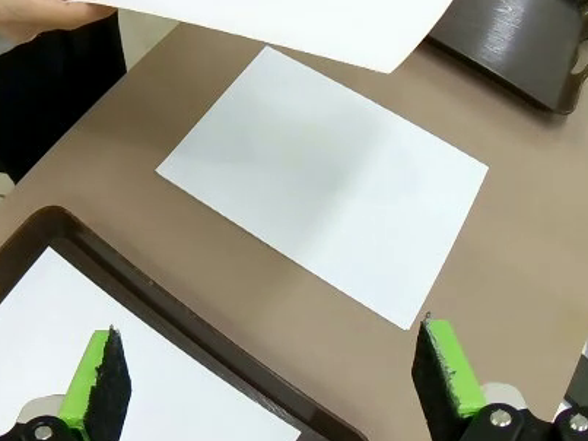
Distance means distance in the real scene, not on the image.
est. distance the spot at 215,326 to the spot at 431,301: 21.2 centimetres
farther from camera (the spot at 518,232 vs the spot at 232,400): the spot at 518,232
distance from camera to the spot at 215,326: 47.8 centimetres
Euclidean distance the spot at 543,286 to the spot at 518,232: 6.6 centimetres
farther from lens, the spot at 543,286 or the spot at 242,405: the spot at 543,286
